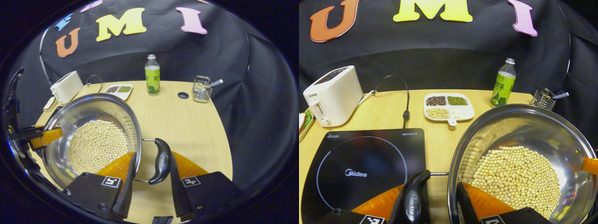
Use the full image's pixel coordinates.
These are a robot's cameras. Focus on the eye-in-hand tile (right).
- What's the depth to the black induction cooktop @ column 361, row 168? A rough figure will do.
- 191 mm
- What's the depth to the point at column 508, row 168? A rough figure will do.
- 173 mm
- What's the depth to the point at column 469, row 139? A rough figure will do.
- 143 mm
- What's the depth to the point at column 543, row 93? A rough figure will do.
- 431 mm
- What's the depth to the point at column 473, row 211? A rough figure will do.
- 68 mm
- What's the depth to the point at column 457, row 81? A rough figure will do.
- 620 mm
